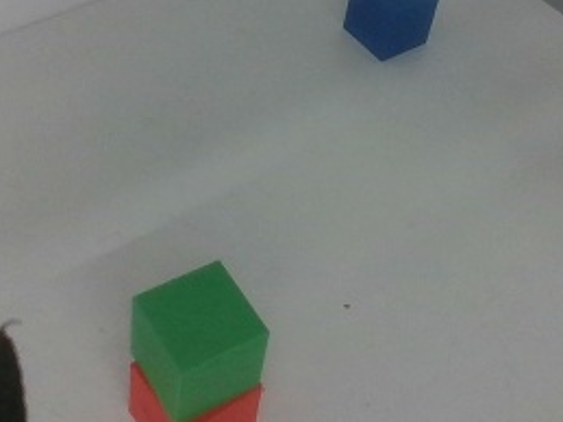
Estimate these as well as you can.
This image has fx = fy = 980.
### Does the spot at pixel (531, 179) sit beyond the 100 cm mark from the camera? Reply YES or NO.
NO

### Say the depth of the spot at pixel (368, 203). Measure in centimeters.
roughly 68.9 cm

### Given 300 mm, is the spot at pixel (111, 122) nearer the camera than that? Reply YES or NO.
NO

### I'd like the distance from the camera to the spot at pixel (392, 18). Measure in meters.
roughly 0.747 m

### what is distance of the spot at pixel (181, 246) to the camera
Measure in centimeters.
roughly 65.2 cm

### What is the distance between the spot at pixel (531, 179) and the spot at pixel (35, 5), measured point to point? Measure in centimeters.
roughly 40.7 cm

